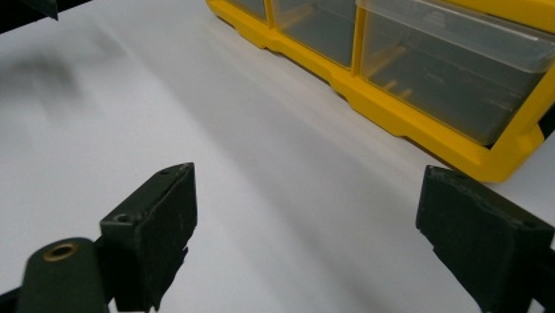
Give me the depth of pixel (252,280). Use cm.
18.3 centimetres
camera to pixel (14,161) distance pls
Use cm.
28.1 centimetres
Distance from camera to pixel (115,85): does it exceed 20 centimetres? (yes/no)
yes
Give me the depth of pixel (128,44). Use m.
0.397 metres
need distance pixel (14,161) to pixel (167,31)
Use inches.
9.6 inches
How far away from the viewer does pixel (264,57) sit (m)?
0.335 metres
